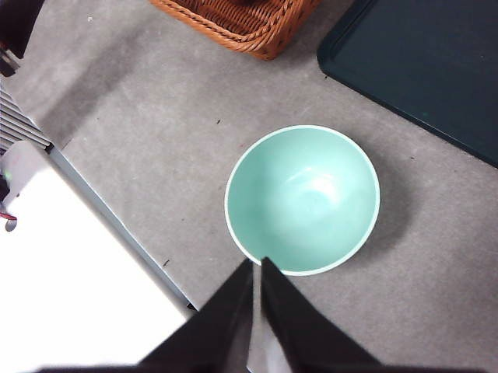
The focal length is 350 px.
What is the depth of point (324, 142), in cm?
30.2
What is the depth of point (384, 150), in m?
0.314
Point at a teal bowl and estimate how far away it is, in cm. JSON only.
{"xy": [303, 199], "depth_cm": 32.4}
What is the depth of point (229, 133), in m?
0.373
